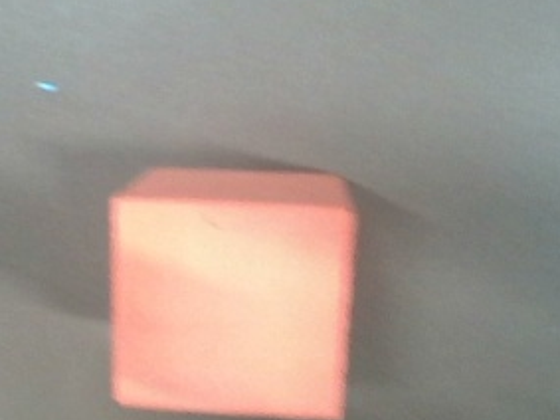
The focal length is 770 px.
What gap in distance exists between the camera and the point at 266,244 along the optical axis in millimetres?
201

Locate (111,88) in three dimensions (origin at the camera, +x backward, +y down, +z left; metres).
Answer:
(-0.251, -0.040, 0.056)

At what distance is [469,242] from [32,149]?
14.9cm

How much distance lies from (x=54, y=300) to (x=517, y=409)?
16.5 cm

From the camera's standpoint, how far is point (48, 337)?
26.8 cm

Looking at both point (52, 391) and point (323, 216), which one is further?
point (52, 391)

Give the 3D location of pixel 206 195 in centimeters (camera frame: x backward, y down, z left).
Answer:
(-21.2, -0.4, 2.0)

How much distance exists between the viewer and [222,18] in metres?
0.247

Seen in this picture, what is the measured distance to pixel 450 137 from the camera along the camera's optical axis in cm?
25.6

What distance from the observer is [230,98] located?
25.2 cm

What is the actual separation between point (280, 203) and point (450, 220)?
79 millimetres

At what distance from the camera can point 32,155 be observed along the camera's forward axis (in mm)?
255

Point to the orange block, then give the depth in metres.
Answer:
(234,292), 0.204 metres

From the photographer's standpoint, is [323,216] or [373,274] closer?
[323,216]

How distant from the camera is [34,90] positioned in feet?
0.822

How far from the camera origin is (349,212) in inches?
7.92

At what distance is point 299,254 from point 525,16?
0.357 ft
